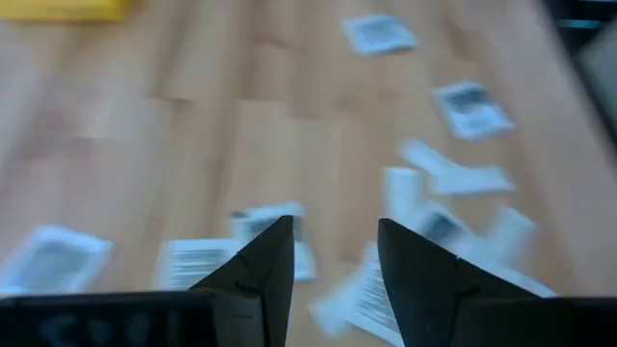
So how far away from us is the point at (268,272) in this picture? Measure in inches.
2.6 in.

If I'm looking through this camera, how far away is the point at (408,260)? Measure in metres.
0.080 m from the camera.

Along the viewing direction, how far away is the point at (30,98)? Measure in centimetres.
The point at (30,98) sits about 28.0 cm away.

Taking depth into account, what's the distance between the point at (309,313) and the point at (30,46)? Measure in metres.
About 0.372 m.

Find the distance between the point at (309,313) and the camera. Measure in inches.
Approximately 7.9 in.

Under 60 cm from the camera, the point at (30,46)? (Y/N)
Y.

